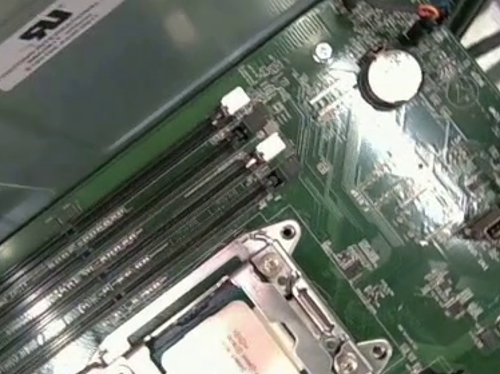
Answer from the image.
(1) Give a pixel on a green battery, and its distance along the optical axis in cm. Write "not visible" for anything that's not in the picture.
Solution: not visible
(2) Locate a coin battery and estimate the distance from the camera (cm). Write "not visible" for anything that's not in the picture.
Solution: (x=392, y=74), 19.5 cm
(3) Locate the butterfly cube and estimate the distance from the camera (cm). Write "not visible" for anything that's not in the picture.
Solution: not visible
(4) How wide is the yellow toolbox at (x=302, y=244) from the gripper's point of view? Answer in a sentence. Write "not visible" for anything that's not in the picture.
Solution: not visible
